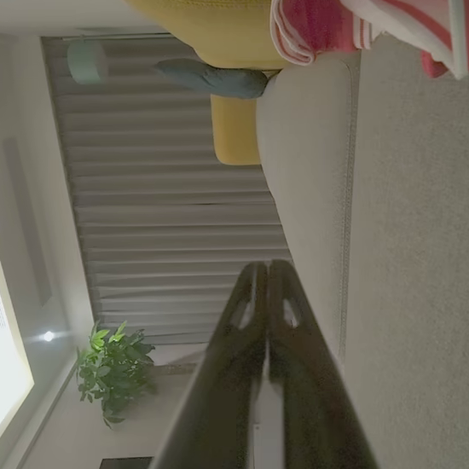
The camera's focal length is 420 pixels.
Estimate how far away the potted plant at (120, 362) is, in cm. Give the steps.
Actual size: about 67.9 cm
Endpoints: (81, 396), (143, 343)
Apparent size = sqrt((143 - 81)^2 + (396 - 343)^2) = 82 px
Depth = focal length * actual size / apparent size = 420 * 67.9 / 82 = 347.8 cm
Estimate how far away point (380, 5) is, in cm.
16.1
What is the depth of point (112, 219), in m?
3.982
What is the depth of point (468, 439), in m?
0.213
